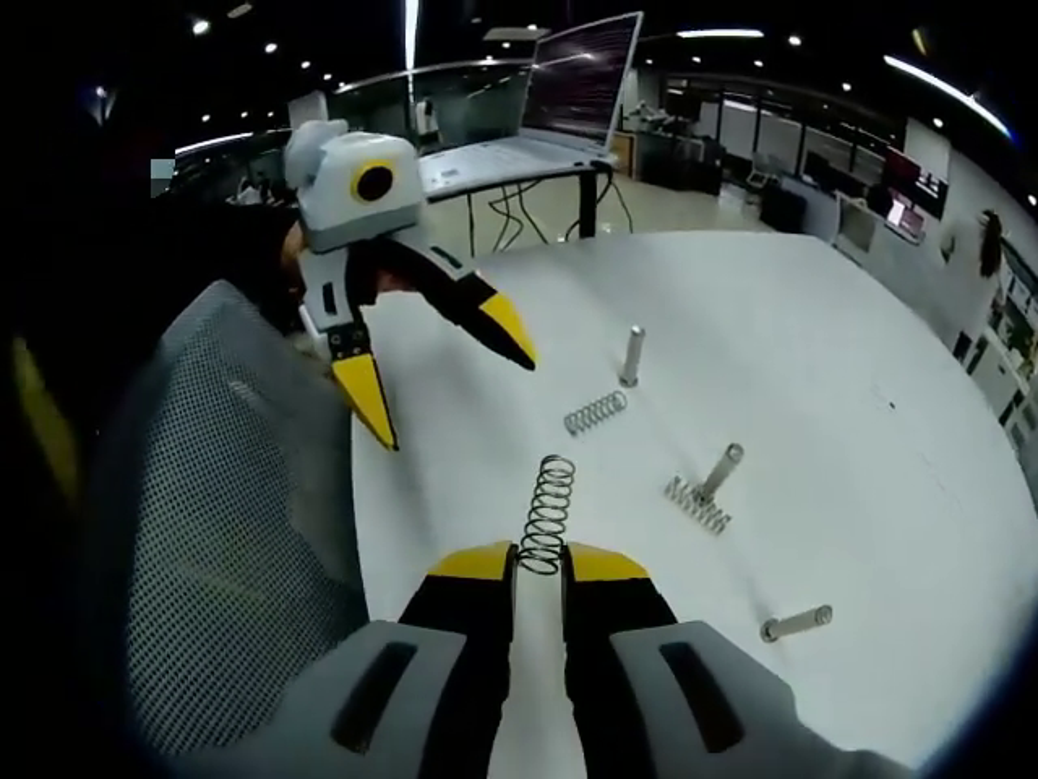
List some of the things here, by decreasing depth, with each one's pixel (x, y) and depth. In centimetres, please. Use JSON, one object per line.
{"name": "gray mesh chair", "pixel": [766, 169], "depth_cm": 330.6}
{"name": "silver metal pin", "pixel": [628, 375], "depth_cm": 28.8}
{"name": "silver metal pin", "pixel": [732, 456], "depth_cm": 17.5}

